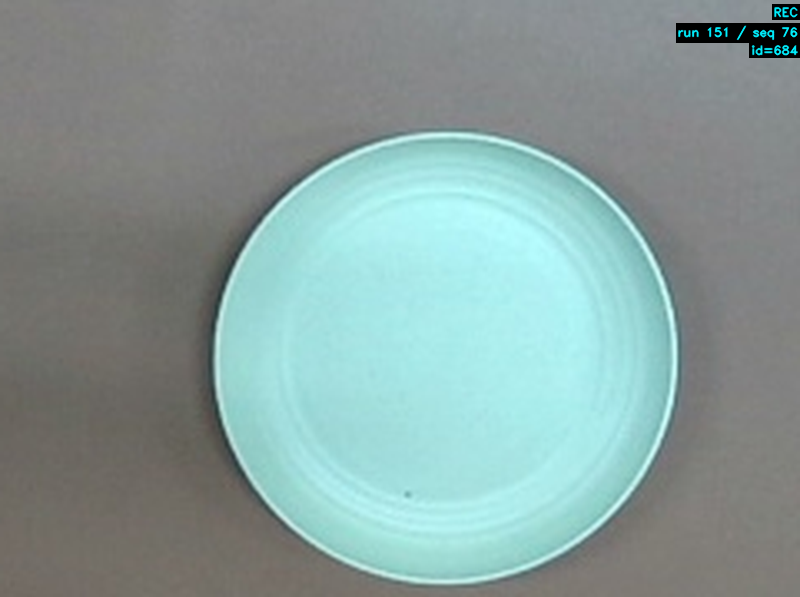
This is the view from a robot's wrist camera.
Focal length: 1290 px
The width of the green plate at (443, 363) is 227 mm.
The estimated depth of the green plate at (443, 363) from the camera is 644 mm.
